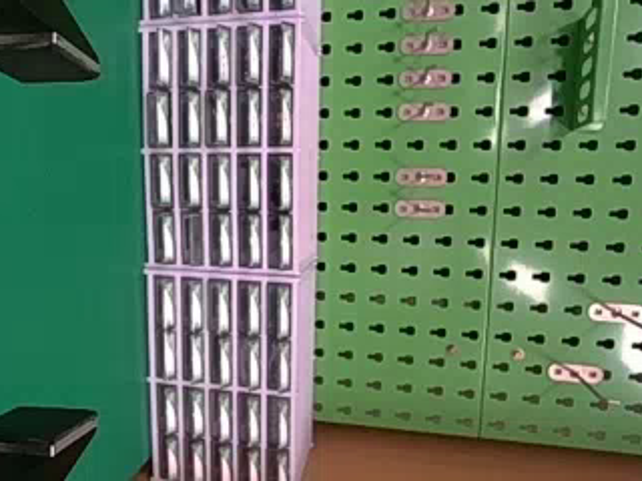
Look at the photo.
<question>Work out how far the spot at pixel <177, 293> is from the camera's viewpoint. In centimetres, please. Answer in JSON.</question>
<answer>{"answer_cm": 60.0}</answer>
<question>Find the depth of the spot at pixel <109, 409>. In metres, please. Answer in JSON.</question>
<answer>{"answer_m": 0.542}</answer>
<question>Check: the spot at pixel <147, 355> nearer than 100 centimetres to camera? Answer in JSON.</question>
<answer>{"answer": true}</answer>
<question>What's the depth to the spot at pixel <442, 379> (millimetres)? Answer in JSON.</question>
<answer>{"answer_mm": 714}</answer>
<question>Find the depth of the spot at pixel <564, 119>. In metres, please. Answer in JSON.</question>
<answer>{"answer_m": 0.642}</answer>
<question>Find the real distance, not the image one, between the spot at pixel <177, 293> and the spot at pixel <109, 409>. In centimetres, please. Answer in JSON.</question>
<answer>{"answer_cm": 16.9}</answer>
